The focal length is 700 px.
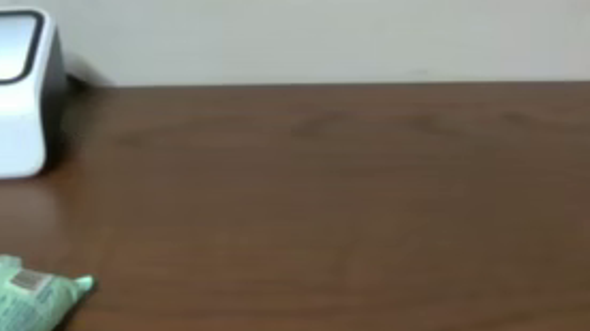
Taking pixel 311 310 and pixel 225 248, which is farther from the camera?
pixel 225 248

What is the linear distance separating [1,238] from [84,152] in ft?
0.36

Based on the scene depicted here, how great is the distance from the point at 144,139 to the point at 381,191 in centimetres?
18.8

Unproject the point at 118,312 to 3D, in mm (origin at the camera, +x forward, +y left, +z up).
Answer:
(356, 92, -77)

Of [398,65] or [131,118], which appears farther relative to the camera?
[398,65]

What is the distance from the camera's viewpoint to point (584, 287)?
1.202 feet

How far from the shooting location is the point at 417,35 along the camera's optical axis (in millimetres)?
590

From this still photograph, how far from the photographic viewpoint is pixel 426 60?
60.2 centimetres

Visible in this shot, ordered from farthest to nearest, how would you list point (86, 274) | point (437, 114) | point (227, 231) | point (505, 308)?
point (437, 114) → point (227, 231) → point (86, 274) → point (505, 308)

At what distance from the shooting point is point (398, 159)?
1.618ft

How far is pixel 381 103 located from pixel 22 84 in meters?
0.28

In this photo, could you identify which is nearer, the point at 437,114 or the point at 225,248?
the point at 225,248

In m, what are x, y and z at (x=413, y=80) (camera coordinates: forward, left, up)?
(0.610, -0.103, 0.074)

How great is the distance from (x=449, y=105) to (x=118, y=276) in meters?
0.31

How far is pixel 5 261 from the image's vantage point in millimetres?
339

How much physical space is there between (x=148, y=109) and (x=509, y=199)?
0.30 m

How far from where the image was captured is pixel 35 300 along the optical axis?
32.7cm

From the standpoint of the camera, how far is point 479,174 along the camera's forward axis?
0.47 meters

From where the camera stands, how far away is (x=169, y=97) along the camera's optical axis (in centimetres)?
59.7

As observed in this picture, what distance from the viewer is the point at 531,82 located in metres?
0.61

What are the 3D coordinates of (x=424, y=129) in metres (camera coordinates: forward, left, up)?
(0.533, -0.099, 0.027)

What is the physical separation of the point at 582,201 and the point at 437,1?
0.720 feet

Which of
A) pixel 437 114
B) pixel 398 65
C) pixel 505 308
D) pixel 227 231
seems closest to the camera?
pixel 505 308
